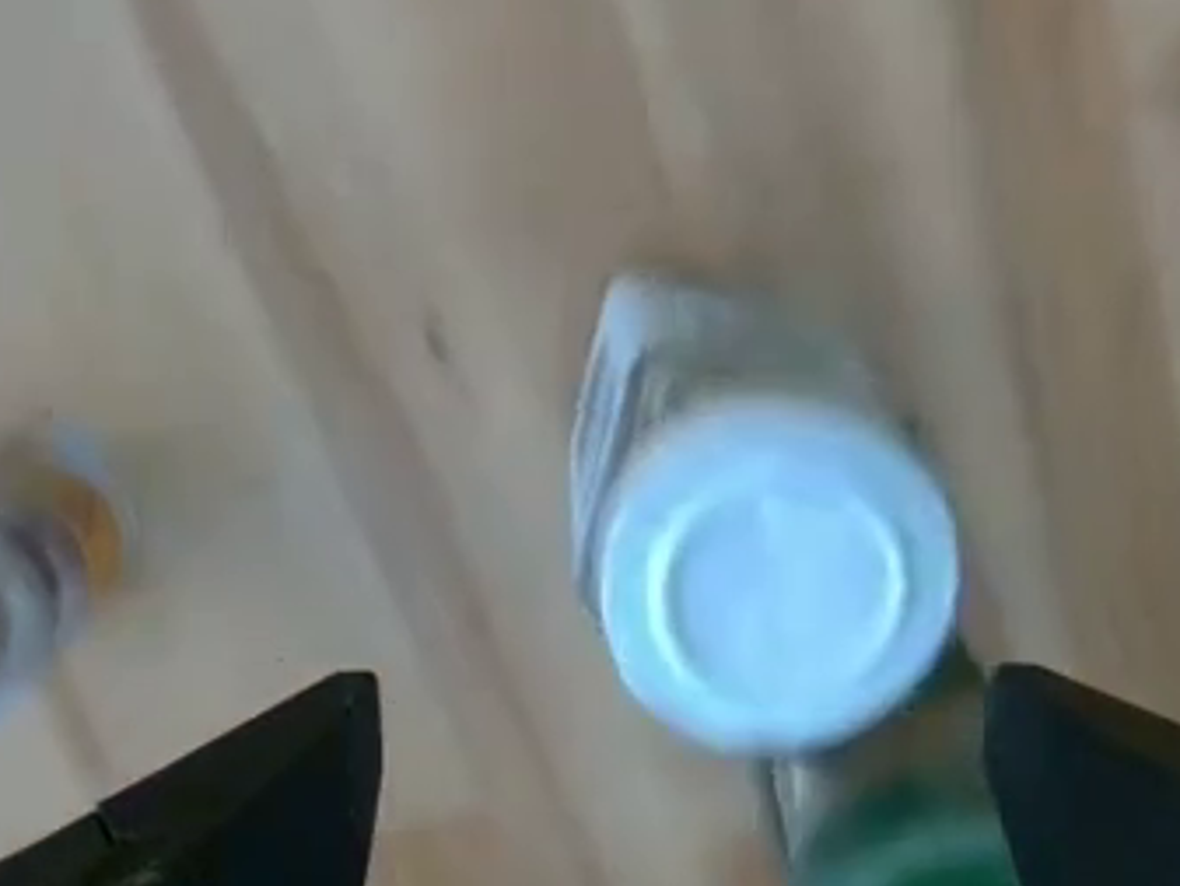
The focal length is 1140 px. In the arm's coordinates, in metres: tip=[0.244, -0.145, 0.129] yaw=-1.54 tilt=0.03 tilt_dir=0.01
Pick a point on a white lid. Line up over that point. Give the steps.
White lid: pixel (779, 565)
Going straight down, the gripper lands at: (651, 572)
Error right in the image ≈ 0.016 m
Error up in the image ≈ 0.002 m
Image right, in the arm's axes = (cos(yaw), sin(yaw)) = (cos(-1.54), sin(-1.54)) = (0.031, -1.000)
Image up, in the arm's axes = (-sin(yaw), cos(yaw)) = (1.000, 0.031)
Move = error right × image right + error up × image up = 0.016 × (0.031, -1.000) + 0.002 × (1.000, 0.031) = (0.002, -0.016) m
Goal = tip + move = (0.244, -0.145) + (0.002, -0.016) = (0.246, -0.161) m
Length of the move = √(0.002² + (-0.016)²) = 0.016 m
Lined up before moving (within 0.02 m)? 0.016 < 0.02, so yes
